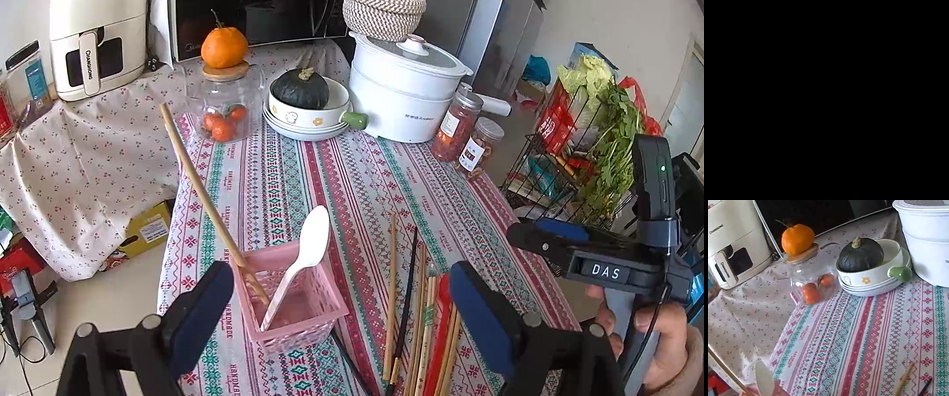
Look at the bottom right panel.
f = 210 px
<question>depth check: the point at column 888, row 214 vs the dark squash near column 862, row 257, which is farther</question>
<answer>the point at column 888, row 214</answer>
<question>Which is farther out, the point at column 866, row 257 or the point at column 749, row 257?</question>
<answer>the point at column 749, row 257</answer>
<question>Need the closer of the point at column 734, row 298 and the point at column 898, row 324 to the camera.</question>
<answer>the point at column 898, row 324</answer>
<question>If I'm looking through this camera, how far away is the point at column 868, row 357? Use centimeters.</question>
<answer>approx. 34.1 centimetres</answer>
